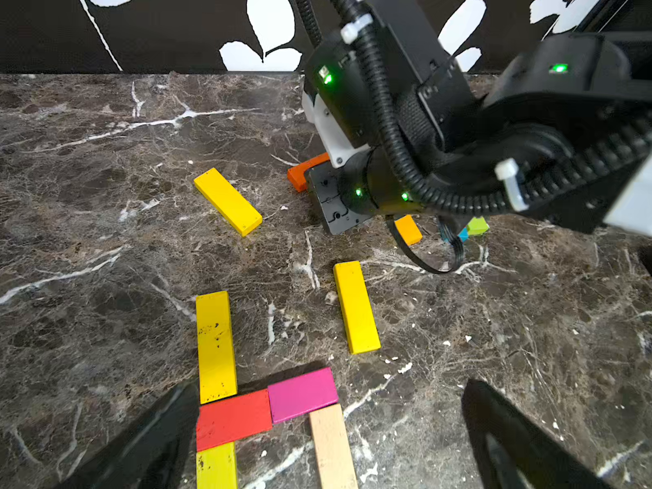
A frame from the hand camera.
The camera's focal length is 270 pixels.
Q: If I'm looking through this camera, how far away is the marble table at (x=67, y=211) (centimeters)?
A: Relative to the camera, the marble table at (x=67, y=211) sits at a depth of 30.1 cm.
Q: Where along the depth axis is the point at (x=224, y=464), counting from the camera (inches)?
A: Relative to the camera, the point at (x=224, y=464) sits at a depth of 8.7 in.
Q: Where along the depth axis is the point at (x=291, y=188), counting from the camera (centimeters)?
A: The range from the camera to the point at (x=291, y=188) is 36.6 cm.
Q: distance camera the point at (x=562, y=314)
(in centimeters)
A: In camera coordinates, the point at (x=562, y=314) has a depth of 35.3 cm.
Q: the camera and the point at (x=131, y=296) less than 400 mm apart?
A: Yes
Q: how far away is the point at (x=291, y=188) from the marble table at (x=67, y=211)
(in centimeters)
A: The direct distance between the marble table at (x=67, y=211) and the point at (x=291, y=188) works out to 24.9 cm.
